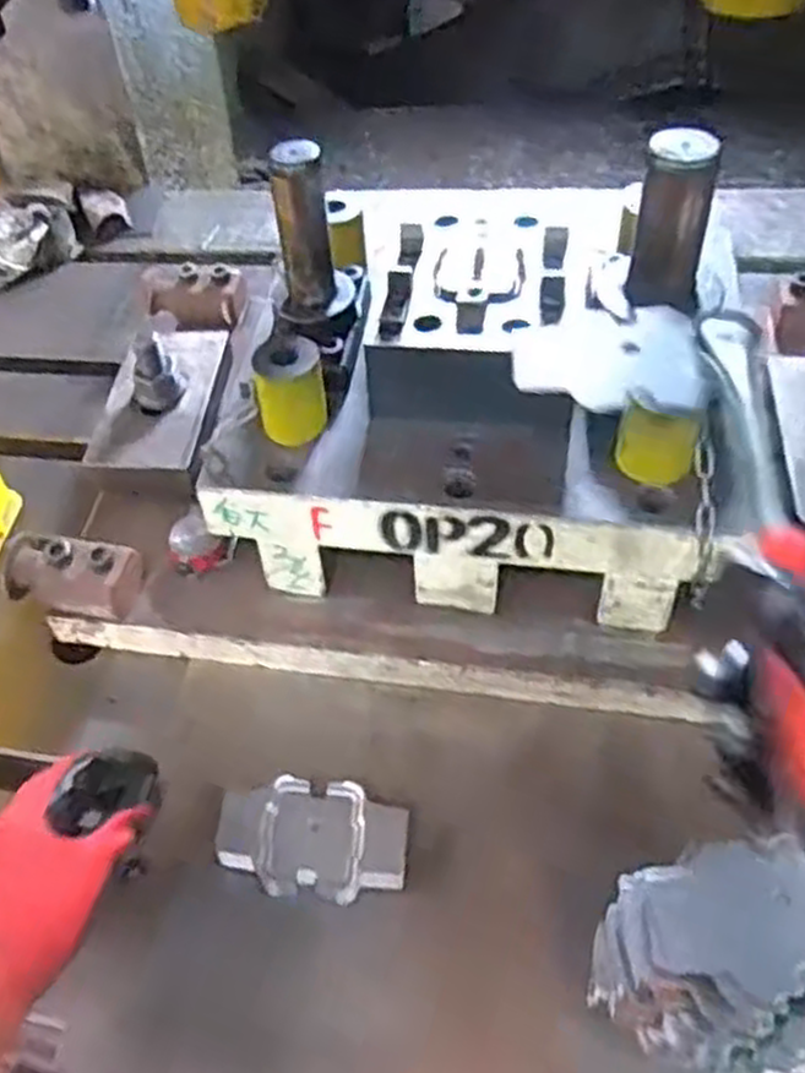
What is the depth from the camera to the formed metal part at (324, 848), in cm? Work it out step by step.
Edges: (215, 831), (407, 849)
True span across the line of sight ≈ 10.6 cm
Span in the image = sqrt((407 - 215)^2 + (849 - 831)^2) = 193 px
Focal length ≈ 930 px
Distance = focal length * true span / span in the image = 930 * 10.6 / 193 = 51.1 cm
